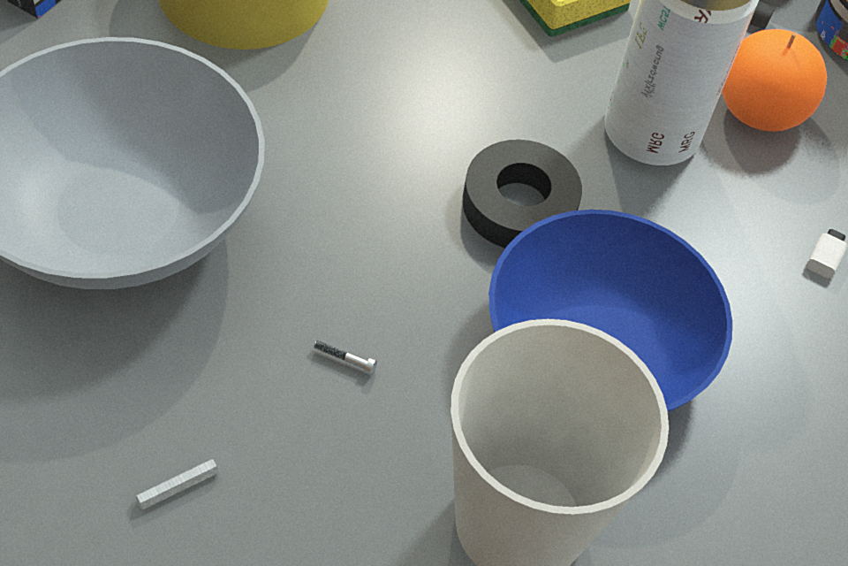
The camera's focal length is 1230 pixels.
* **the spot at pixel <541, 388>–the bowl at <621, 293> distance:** 13.3 centimetres
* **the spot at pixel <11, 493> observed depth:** 59.4 centimetres
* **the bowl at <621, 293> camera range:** 68.6 centimetres
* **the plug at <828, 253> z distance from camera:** 70.6 centimetres
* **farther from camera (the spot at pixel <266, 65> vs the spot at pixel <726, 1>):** the spot at pixel <266, 65>
